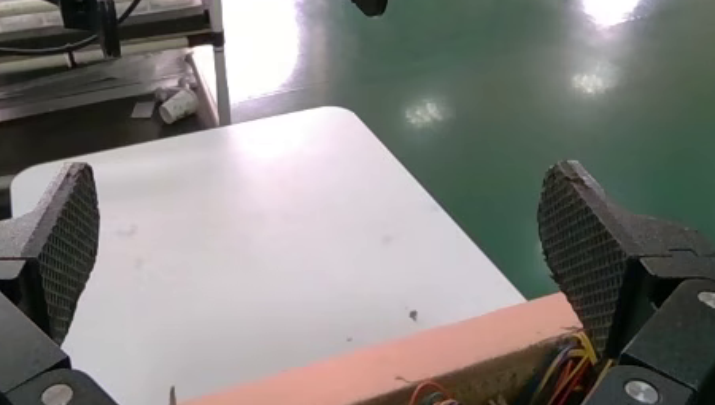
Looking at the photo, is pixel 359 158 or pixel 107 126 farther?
pixel 107 126

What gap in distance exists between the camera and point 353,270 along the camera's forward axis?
0.812m

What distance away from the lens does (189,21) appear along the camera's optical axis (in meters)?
1.262

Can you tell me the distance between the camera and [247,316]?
2.456ft

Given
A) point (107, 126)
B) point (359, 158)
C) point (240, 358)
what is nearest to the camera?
point (240, 358)

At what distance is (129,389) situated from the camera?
0.665m

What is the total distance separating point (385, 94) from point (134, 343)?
2043 millimetres

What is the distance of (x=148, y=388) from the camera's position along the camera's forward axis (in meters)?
0.669

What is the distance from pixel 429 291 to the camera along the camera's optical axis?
2.603 ft

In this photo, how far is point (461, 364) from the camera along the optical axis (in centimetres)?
43.8

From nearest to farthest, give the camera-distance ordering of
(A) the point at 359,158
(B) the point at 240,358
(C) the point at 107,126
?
(B) the point at 240,358
(A) the point at 359,158
(C) the point at 107,126

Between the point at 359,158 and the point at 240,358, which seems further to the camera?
the point at 359,158

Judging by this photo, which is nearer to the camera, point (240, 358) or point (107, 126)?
point (240, 358)

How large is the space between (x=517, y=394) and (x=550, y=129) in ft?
7.043

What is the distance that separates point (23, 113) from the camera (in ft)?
5.614

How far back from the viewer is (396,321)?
756 millimetres

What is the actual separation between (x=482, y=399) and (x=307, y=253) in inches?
16.44

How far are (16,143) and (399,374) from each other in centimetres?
147.9

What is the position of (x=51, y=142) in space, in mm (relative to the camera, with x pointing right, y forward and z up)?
(-753, 1620, 147)

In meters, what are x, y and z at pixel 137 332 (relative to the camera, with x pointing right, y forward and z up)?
(-0.234, 0.724, -0.138)

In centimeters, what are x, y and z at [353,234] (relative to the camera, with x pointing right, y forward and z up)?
(-0.8, 86.1, -3.7)

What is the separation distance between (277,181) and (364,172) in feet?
0.398

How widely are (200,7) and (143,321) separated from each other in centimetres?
72.7
